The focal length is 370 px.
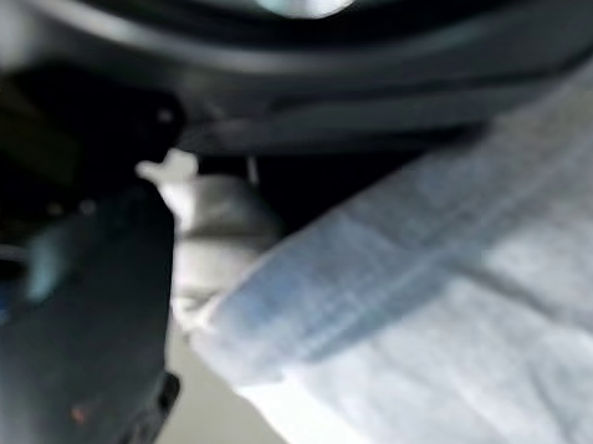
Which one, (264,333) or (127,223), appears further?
(264,333)

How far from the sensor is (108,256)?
62 millimetres

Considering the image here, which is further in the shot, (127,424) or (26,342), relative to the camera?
(127,424)

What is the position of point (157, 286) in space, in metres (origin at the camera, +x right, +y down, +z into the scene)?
(-0.027, 0.013, 0.074)

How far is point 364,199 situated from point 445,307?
0.034m

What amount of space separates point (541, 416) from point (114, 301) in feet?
0.347

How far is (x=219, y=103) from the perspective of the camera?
6.5cm

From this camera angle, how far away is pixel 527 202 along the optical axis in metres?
0.080

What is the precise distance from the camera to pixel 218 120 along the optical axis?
0.231 ft

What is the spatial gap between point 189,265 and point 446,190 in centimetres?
6.6

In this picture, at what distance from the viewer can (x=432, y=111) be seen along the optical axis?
6.9cm

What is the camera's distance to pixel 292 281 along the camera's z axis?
0.309ft

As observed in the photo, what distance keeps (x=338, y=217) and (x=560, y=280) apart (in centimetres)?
5.3

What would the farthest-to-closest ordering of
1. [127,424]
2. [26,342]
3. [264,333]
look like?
[264,333], [127,424], [26,342]

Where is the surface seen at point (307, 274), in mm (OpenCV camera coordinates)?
(3, 13, 93)

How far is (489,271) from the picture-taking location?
0.085 metres

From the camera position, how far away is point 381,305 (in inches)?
3.63

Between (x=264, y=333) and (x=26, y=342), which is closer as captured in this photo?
(x=26, y=342)

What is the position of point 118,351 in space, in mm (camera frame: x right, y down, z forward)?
(-33, 24, 71)

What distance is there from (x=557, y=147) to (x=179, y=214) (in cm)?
9.1

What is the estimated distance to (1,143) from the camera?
52 mm

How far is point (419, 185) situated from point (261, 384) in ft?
0.221

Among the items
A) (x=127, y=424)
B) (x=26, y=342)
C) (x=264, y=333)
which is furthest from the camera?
(x=264, y=333)
